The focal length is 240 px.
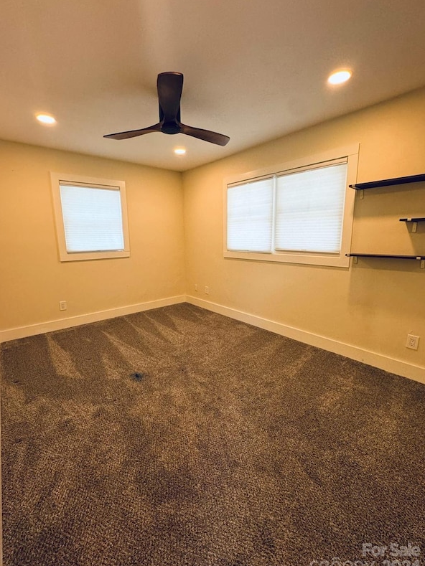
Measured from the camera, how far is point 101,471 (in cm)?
141

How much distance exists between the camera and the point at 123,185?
374 centimetres

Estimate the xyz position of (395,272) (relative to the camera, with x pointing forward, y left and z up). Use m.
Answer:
(2.30, -1.71, 0.10)

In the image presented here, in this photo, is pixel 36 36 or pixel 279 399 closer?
pixel 36 36

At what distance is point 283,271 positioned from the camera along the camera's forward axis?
3.19m

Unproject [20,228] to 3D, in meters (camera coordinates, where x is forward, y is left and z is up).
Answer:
(3.02, 2.47, 0.70)

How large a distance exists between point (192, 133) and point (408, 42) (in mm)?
1469

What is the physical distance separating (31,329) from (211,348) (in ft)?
8.13

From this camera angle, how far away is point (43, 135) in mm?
2700

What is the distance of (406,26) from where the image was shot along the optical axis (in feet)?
4.54

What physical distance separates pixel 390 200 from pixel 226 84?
5.77 feet

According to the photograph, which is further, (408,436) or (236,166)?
(236,166)

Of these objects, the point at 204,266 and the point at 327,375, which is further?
the point at 204,266

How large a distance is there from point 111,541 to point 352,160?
10.8 ft

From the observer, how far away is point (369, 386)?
221 cm

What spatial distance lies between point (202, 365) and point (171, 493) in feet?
4.17

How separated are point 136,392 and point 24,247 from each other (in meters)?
2.48

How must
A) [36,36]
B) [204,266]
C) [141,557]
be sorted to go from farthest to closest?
1. [204,266]
2. [36,36]
3. [141,557]

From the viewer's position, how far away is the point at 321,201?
272cm

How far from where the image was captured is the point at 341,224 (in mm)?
2581

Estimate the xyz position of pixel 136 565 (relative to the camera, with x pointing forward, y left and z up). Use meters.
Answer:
(1.01, 0.32, -1.17)

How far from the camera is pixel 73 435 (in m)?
1.66

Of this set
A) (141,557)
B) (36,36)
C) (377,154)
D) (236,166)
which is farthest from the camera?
(236,166)
